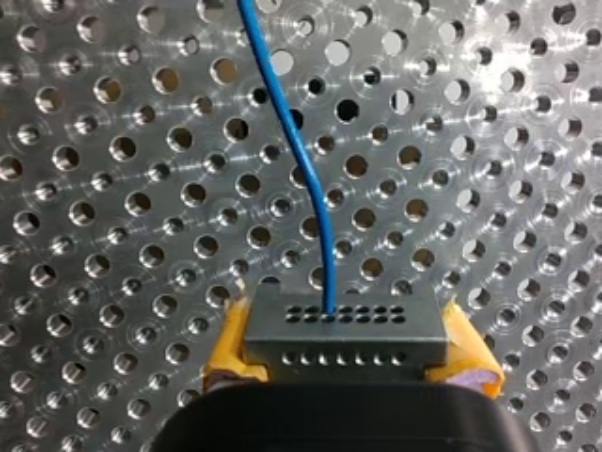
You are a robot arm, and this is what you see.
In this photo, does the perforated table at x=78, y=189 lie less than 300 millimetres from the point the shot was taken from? yep
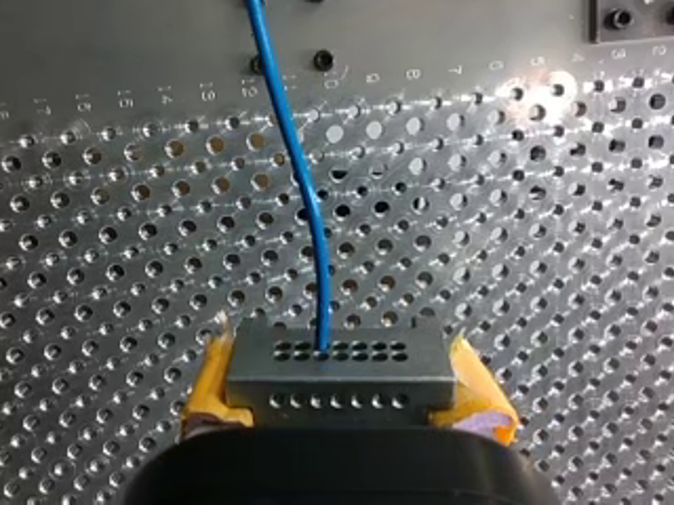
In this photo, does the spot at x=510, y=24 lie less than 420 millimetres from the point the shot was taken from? yep
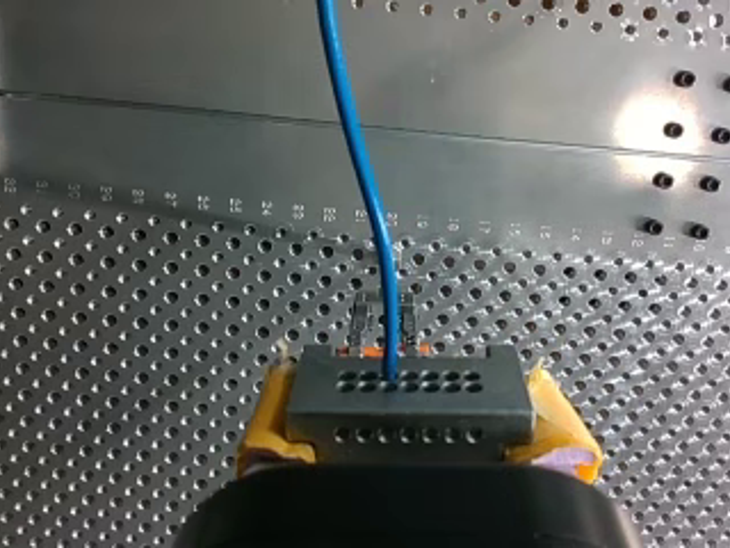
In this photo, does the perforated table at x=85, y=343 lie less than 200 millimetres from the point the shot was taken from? nope
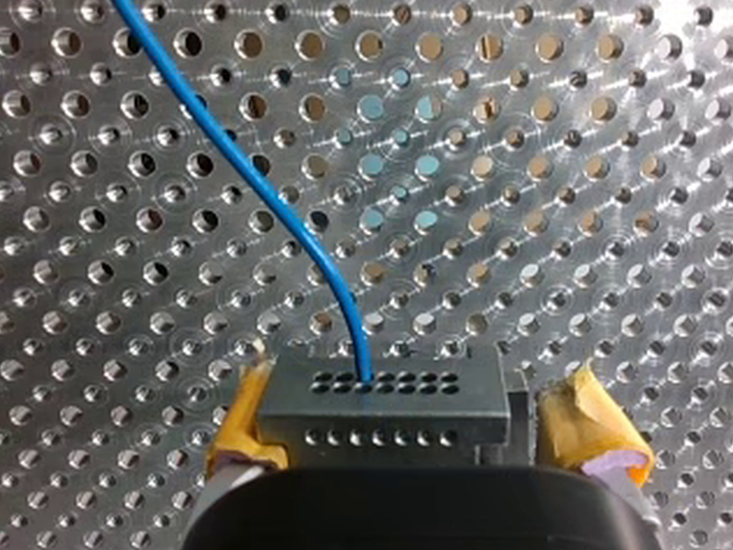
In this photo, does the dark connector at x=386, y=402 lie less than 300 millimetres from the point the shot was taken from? yep
